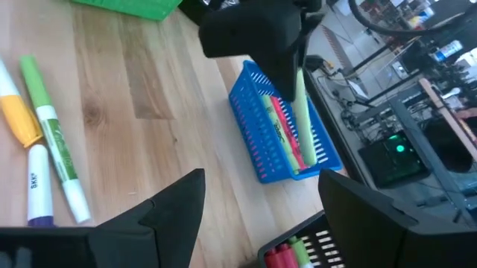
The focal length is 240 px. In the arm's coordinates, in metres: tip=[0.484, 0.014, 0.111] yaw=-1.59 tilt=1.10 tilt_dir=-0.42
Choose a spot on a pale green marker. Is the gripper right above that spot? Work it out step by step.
Pale green marker: pixel (45, 111)
Spot straight below the gripper: (156, 229)
Error right in the picture ≈ -0.100 m
Error up in the picture ≈ 0.066 m
Picture right, in the arm's axes = (cos(yaw), sin(yaw)) = (cos(-1.59), sin(-1.59)) = (-0.019, -1.000)
Picture up, in the arm's axes = (-sin(yaw), cos(yaw)) = (1.000, -0.019)
Move = error right × picture right + error up × picture up = -0.100 × (-0.019, -1.000) + 0.066 × (1.000, -0.019) = (0.068, 0.099) m
Target = tip + move = (0.484, 0.014) + (0.068, 0.099) = (0.552, 0.113) m
Length of the move = √(0.068² + 0.099²) = 0.120 m
Lined up (within 0.02 m)? 0.120 ≥ 0.02, so no
